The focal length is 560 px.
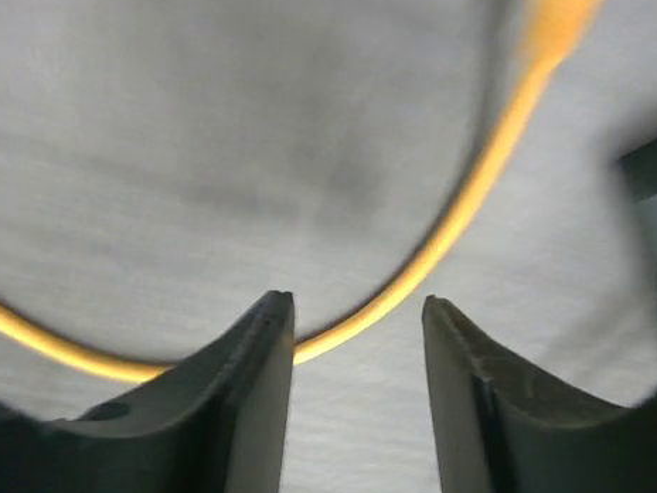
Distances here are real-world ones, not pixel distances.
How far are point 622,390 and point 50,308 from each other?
0.215m

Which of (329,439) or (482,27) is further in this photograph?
(329,439)

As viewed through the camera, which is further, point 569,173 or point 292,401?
point 292,401

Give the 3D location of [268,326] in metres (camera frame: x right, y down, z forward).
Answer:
(-0.013, 0.017, 0.122)

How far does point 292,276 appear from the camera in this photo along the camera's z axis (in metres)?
0.183

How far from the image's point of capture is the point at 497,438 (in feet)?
0.246

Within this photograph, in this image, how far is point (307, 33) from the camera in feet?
0.474

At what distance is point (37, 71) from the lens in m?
0.147

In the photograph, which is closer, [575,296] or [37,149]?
[37,149]

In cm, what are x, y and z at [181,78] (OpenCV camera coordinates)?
(-3.8, -4.4, 14.9)

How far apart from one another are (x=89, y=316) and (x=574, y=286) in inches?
6.48

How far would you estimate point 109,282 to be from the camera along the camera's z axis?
181mm

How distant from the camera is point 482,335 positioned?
0.364ft

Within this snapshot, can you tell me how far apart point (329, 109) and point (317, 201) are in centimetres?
2.9

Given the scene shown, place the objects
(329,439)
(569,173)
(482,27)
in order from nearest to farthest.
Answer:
(482,27)
(569,173)
(329,439)

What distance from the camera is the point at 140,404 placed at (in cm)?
8.0

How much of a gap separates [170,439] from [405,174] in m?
0.118

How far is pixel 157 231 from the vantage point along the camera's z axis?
172 mm

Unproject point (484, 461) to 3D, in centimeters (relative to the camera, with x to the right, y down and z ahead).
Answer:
(2.4, 3.3, 8.3)

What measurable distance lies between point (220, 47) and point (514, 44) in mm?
79

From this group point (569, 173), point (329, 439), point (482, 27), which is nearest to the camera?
point (482, 27)

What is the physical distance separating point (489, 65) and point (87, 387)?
17.1cm

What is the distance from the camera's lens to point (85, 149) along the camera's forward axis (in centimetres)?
15.8
